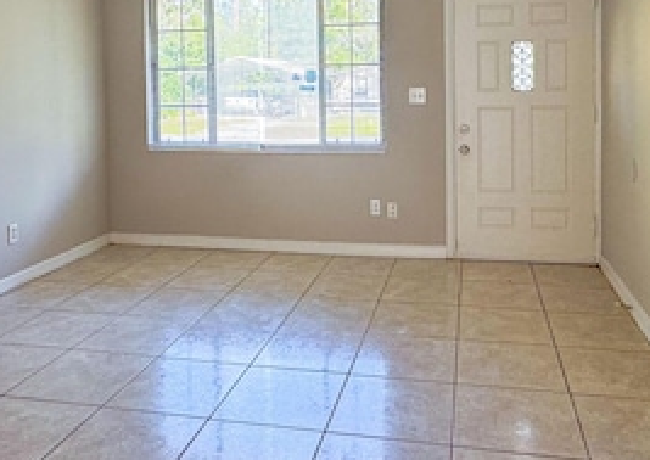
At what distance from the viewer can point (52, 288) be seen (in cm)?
441

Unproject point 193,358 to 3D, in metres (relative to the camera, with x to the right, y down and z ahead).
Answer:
(-0.64, 0.60, 3.30)

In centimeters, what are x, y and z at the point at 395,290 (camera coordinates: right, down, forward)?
(44, 35, 428)

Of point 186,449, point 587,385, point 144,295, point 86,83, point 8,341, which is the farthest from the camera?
point 86,83

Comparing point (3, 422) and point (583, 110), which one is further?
point (583, 110)

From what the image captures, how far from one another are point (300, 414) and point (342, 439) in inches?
9.8

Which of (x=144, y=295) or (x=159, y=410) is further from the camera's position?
(x=144, y=295)

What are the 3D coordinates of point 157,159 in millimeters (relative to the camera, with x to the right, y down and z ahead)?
(-1362, -596, 5312)

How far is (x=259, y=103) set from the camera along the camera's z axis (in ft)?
16.6

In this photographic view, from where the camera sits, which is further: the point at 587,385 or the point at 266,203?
the point at 266,203

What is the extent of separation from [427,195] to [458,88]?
0.81 meters

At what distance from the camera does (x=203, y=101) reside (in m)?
5.18

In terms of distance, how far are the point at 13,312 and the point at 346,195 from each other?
237 cm

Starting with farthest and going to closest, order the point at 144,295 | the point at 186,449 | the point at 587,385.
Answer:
1. the point at 144,295
2. the point at 587,385
3. the point at 186,449

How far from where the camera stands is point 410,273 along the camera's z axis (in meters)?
4.63

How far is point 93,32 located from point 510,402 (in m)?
4.08

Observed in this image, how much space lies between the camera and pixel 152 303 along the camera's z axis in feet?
13.5

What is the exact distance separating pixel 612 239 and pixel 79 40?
13.2 ft

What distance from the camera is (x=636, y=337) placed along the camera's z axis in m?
3.48

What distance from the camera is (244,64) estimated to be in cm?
504

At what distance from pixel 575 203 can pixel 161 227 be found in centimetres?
317

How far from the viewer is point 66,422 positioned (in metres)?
2.73

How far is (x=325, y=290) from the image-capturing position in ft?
14.1
